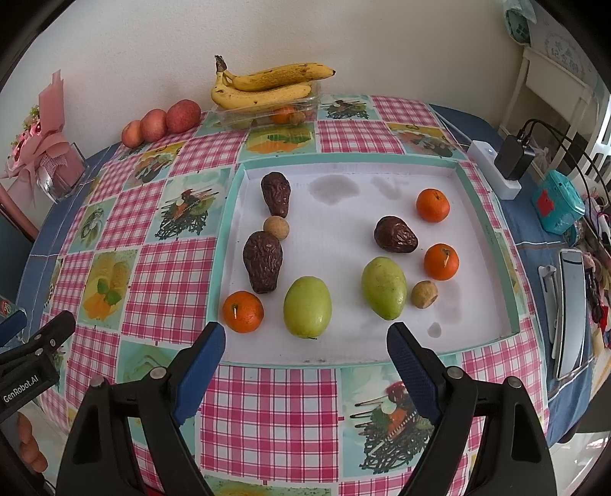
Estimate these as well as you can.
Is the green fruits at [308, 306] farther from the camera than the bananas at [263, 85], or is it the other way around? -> The bananas, it's more distant.
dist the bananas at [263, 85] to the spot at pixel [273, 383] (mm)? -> Roughly 439 mm.
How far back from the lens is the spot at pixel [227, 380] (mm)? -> It's roughly 186 mm from the lens.
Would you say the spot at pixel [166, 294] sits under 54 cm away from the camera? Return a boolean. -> true
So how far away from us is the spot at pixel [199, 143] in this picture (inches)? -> Roughly 14.2 in from the viewpoint.
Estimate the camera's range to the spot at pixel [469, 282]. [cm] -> 20.6 cm from the camera.
